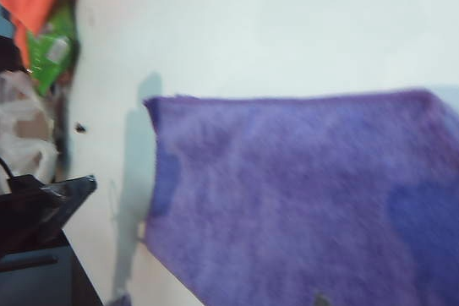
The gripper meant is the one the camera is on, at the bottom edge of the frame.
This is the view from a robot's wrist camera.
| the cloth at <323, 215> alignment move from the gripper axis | Right 0.039 meters, down 0.050 meters |
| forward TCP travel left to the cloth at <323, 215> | 0.086 meters |
